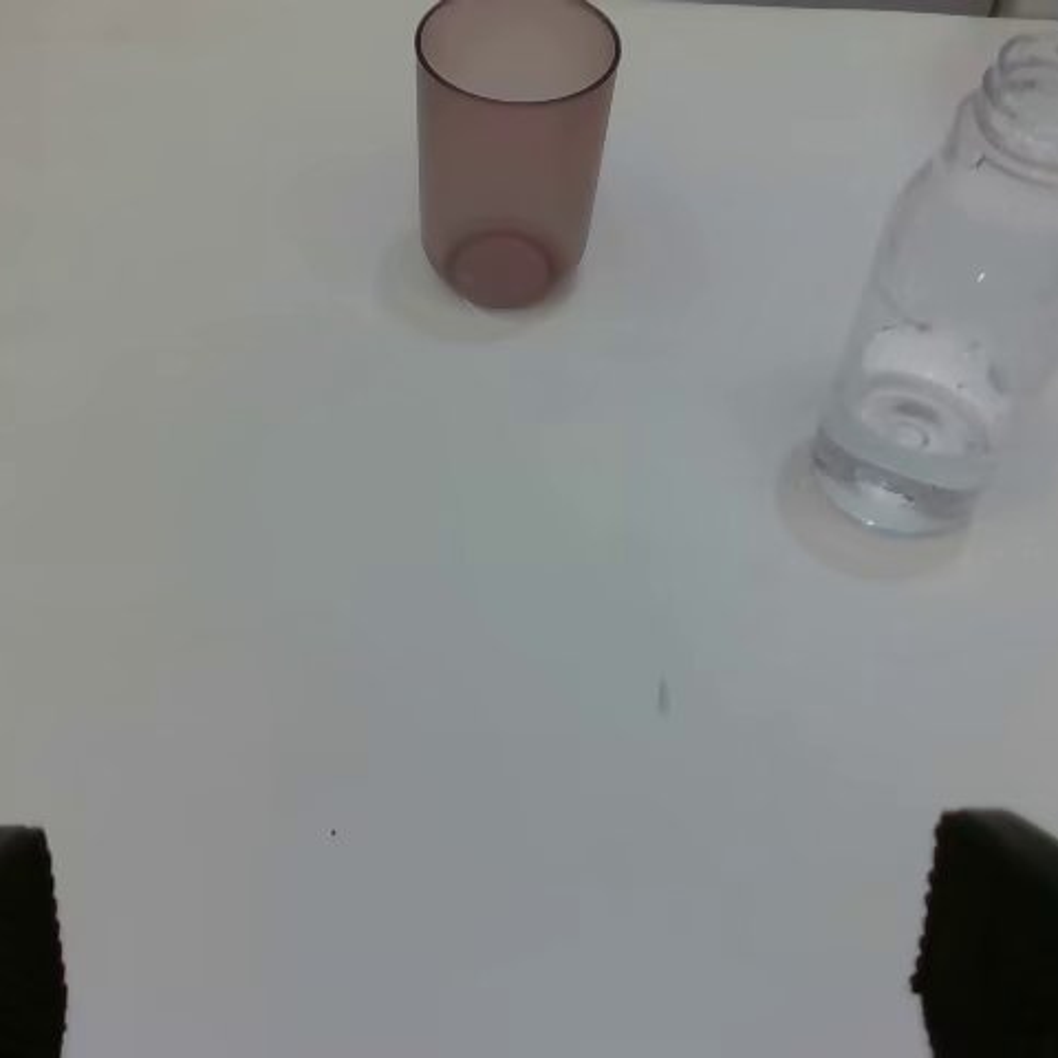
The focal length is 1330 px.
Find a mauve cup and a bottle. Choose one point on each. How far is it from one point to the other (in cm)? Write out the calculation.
Mauve cup: at (510, 150), depth ≈ 46.0 cm
Bottle: at (957, 309), depth ≈ 39.4 cm
Gap across the image ≈ 14.4 cm
Depth gap = 46.0 - 39.4 = 6.6 cm
Distance = sqrt(gap across the image^2 + depth gap^2) = sqrt(14.4^2 + 6.6^2) = 15.8 cm
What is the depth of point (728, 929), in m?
0.371
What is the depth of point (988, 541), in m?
0.459
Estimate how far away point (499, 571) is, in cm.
44.5
